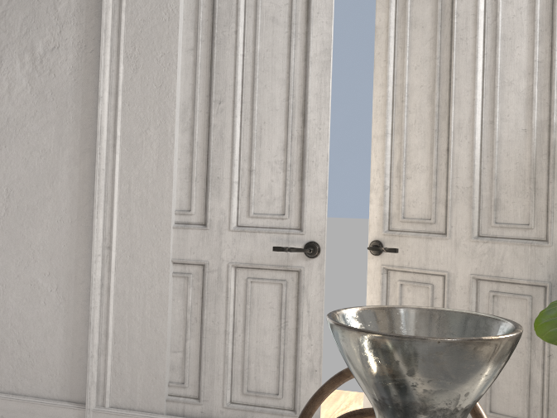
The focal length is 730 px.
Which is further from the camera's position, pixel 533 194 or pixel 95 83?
pixel 95 83

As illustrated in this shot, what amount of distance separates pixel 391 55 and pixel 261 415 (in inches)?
74.2

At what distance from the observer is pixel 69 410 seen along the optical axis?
382 cm

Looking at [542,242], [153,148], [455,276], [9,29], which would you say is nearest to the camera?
[542,242]

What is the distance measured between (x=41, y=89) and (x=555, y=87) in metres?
2.57

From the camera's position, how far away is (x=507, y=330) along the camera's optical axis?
44cm

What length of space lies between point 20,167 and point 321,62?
173 cm

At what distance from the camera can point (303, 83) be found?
3485 millimetres

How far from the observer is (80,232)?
12.6 ft

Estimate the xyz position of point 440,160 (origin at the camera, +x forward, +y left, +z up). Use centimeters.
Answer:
(352, -78, 24)

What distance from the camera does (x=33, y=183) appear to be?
3.92 meters

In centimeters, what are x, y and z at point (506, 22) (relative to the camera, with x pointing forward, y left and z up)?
(330, -104, 85)

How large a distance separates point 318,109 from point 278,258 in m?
0.73

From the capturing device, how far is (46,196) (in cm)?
389

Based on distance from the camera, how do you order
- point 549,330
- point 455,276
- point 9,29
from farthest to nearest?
point 9,29 > point 455,276 > point 549,330

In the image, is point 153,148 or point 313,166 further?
point 153,148

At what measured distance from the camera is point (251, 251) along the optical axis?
3.55 meters

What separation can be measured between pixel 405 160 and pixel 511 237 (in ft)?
2.17

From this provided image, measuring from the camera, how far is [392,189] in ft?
12.1

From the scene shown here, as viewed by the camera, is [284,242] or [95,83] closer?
[284,242]

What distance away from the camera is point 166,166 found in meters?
3.67

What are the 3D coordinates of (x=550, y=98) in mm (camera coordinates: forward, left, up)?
(3161, -1190, 481)

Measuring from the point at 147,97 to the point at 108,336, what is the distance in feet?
4.02
